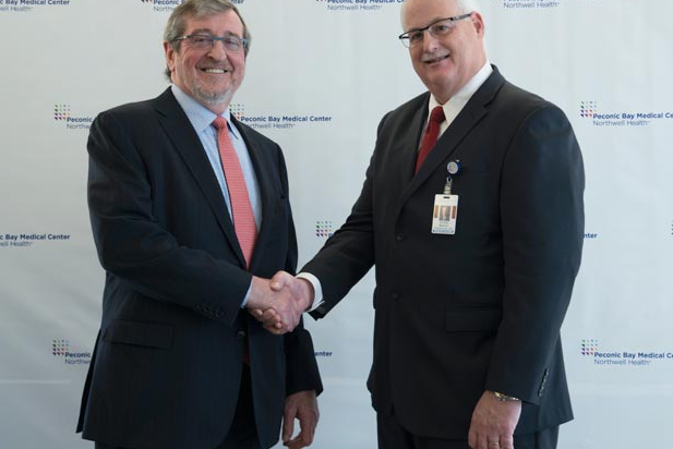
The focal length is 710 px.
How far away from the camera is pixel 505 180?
1.71 metres

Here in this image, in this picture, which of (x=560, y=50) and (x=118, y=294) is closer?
(x=118, y=294)

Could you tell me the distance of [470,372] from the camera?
174 centimetres

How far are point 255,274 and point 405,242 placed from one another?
0.48 m

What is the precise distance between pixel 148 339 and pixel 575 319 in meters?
1.87

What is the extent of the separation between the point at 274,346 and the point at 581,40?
6.09ft

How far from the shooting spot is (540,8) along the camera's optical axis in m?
2.95

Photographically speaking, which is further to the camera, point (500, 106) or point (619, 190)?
point (619, 190)

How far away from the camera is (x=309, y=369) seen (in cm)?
228

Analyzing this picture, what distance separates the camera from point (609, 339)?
299 cm

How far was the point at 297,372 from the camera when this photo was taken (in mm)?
2266

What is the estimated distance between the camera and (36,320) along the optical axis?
9.88ft

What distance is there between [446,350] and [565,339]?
4.65 ft

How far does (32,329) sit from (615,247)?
2.50 meters

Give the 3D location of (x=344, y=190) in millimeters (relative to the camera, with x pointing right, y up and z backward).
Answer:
(33, 147, -3027)

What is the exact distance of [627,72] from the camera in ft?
9.68

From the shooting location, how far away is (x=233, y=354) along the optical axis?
1.99m

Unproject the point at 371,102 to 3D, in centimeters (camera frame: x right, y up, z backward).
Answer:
(15, 52, -301)

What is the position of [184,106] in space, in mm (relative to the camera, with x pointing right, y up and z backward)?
(-457, 357, -2137)

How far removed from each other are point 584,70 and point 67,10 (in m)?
2.19

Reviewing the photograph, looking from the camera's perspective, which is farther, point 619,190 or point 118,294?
point 619,190
